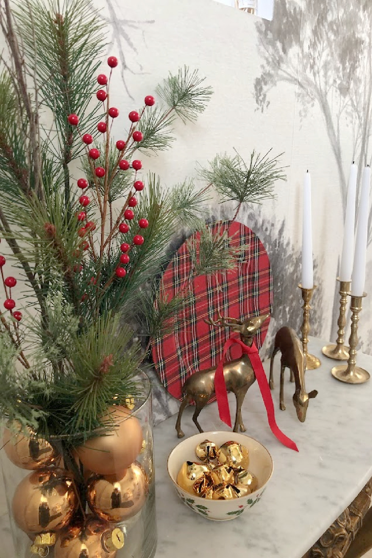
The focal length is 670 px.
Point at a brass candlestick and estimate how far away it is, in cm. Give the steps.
Position in the image: (306, 329)
Edges: (301, 285), (310, 369)
Size in pixels = √((310 − 301)² + (369 − 285)²) = 84 px
True size ≈ 14.9 cm
Depth = focal length × true size ÷ size in pixels = 670 × 14.9 ÷ 84 = 118.8 cm
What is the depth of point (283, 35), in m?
1.101
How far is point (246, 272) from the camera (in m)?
1.096
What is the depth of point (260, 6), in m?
1.108
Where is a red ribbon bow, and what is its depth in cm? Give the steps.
Position in the image: (261, 385)
Edges: (224, 345), (295, 451)
Size in pixels = √((295 − 224)² + (451 − 345)²) = 128 px
True size ≈ 18.1 cm
Depth = focal length × true size ÷ size in pixels = 670 × 18.1 ÷ 128 = 94.7 cm
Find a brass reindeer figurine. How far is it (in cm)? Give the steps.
Position in the image: (231, 373)
Edges: (181, 437), (265, 314)
Size in pixels = √((265 − 181)² + (437 − 314)²) = 149 px
True size ≈ 20.9 cm
Depth = focal length × true size ÷ size in pixels = 670 × 20.9 ÷ 149 = 94.0 cm
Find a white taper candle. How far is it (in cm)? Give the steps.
Position in the image: (307, 236)
Edges: (307, 172), (307, 288)
Size in pixels = 288 − 172 = 116 px
True size ≈ 19.9 cm
Depth = focal length × true size ÷ size in pixels = 670 × 19.9 ÷ 116 = 114.9 cm
